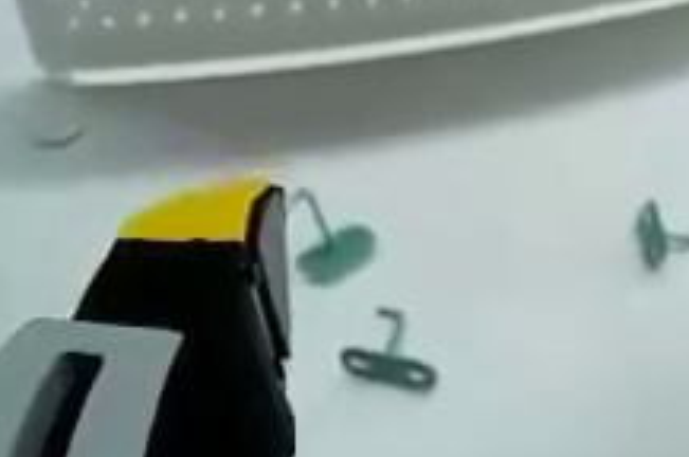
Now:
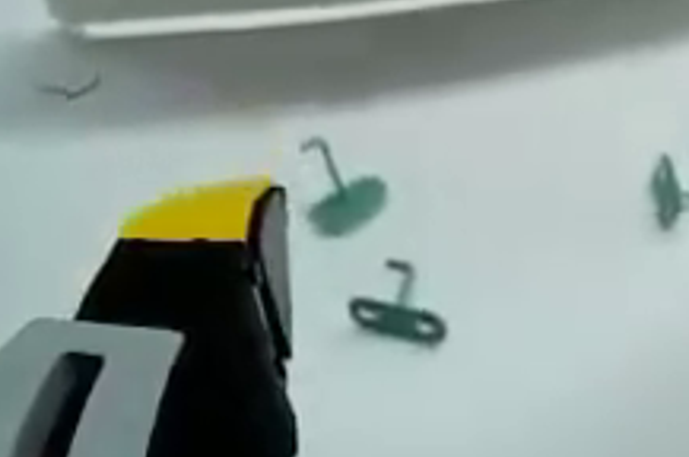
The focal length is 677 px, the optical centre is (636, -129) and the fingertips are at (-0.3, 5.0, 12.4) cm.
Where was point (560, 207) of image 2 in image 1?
[547, 252]
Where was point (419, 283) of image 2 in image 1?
[409, 332]
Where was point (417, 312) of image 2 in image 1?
[407, 361]
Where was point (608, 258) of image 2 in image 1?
[595, 301]
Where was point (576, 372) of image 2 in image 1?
[566, 415]
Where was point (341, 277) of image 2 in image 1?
[331, 326]
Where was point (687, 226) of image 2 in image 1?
[674, 267]
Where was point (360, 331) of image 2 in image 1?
[351, 378]
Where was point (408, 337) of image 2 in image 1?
[399, 385]
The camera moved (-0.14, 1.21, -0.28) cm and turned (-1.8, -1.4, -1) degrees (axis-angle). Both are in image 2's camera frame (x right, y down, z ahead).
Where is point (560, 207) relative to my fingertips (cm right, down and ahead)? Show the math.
Same point in image 1: (547, 252)
Lens distortion: too large to triangulate
Depth by eye ≈ 32.6 cm
Right of the camera ≈ -4.0 cm
Down from the camera ≈ 17.8 cm
Offset = (right, down, depth) - fingertips = (-4.0, 17.8, 32.6) - (-0.3, 5.0, 12.4) = (-3.7, 12.8, 20.2) cm
Between the fingers? no
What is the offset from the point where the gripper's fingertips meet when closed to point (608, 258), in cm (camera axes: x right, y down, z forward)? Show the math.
Same point in image 1: (595, 301)
Lens distortion: too large to triangulate
Depth by eye ≈ 30.1 cm
Right of the camera ≈ -1.4 cm
Down from the camera ≈ 19.5 cm
Offset = (right, down, depth) - fingertips = (-1.4, 19.5, 30.1) - (-0.3, 5.0, 12.4) = (-1.1, 14.5, 17.7) cm
Between the fingers? no
